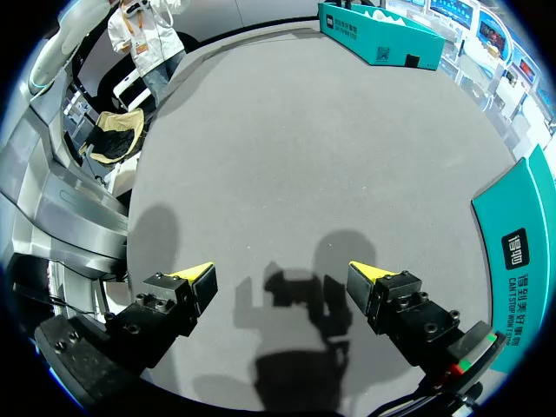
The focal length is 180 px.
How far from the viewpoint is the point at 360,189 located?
228 mm

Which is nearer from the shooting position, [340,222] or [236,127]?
[340,222]

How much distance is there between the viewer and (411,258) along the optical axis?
0.181 m

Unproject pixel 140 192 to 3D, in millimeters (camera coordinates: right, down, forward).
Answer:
(-291, -15, 296)

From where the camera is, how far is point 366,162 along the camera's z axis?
24.2 centimetres

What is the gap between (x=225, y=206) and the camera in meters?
0.250

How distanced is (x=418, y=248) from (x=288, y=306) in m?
0.178

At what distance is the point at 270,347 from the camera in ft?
0.552

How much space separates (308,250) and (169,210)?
0.747ft

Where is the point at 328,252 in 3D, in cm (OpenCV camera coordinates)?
(5.5, 6.1, 20.5)

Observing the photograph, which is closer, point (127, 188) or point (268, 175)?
point (268, 175)

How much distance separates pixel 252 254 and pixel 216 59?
665 mm

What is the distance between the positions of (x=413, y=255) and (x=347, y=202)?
0.377 ft

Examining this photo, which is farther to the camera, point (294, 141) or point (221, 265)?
point (294, 141)

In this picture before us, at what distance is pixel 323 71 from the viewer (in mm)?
348

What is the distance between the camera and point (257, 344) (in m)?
0.171

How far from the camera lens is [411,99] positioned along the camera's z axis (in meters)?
0.282
